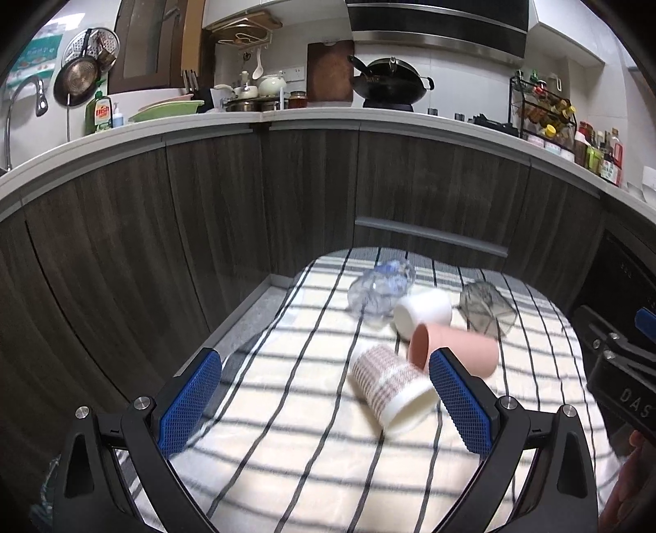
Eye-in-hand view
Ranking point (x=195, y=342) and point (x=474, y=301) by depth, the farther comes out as point (x=195, y=342).
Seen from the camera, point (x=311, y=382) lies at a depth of 28 centimetres.
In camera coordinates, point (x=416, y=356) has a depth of 29 centimetres.
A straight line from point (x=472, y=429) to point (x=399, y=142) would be 82 centimetres long.
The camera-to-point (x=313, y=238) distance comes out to 101 centimetres.
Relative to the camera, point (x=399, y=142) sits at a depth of 70 centimetres.
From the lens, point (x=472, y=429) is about 6 centimetres away.
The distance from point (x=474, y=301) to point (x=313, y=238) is 74 centimetres.
